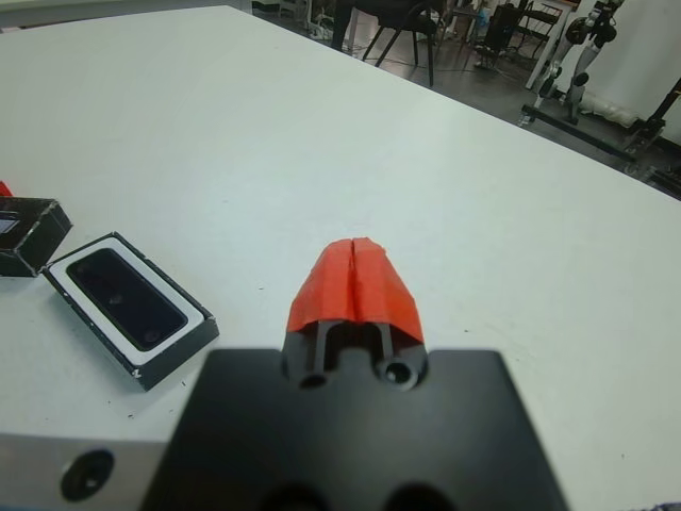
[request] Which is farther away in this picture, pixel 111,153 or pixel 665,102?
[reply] Pixel 665,102.
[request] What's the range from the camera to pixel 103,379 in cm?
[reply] 17.2 centimetres.
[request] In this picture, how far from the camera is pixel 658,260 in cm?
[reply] 31.0 centimetres.
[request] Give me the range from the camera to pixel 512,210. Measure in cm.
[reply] 33.3 centimetres.
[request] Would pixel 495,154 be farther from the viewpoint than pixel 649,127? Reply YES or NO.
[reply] NO.
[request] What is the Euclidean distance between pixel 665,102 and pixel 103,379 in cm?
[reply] 290.1 centimetres.
